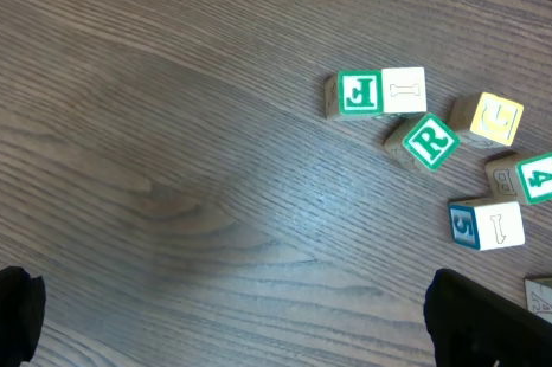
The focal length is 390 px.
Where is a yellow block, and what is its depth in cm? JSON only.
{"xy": [495, 118], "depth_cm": 25.5}
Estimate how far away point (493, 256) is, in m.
0.28
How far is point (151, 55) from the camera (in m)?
0.29
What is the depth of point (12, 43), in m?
0.29
